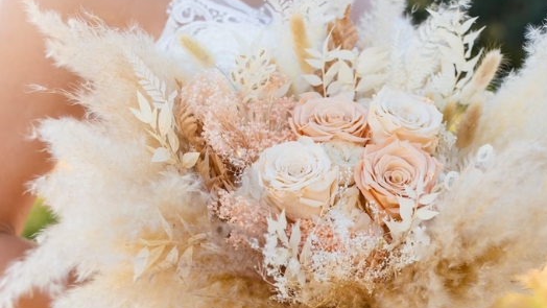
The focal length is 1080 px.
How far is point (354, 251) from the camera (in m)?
0.731
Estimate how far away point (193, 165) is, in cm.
77.7
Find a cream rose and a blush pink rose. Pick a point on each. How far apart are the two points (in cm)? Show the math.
Cream rose: pixel (298, 178), depth ≈ 74.3 cm
Blush pink rose: pixel (395, 174), depth ≈ 75.5 cm
Offset in the image plane ≈ 6.7 cm
Depth offset = 75.5 - 74.3 = 1.2 cm
Distance = √(offset in the image plane² + depth offset²) = √(6.7² + 1.2²) = 6.8 cm
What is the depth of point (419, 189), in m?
0.748
